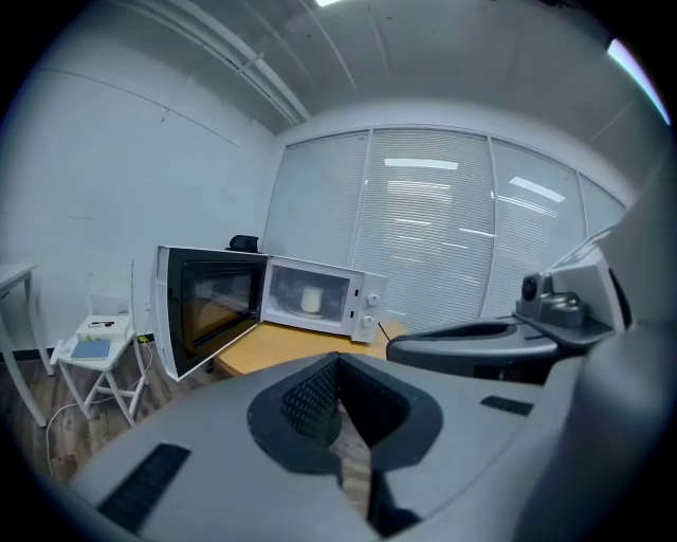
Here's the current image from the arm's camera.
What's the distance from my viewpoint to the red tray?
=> red tray not found
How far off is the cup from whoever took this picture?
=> about 632 millimetres
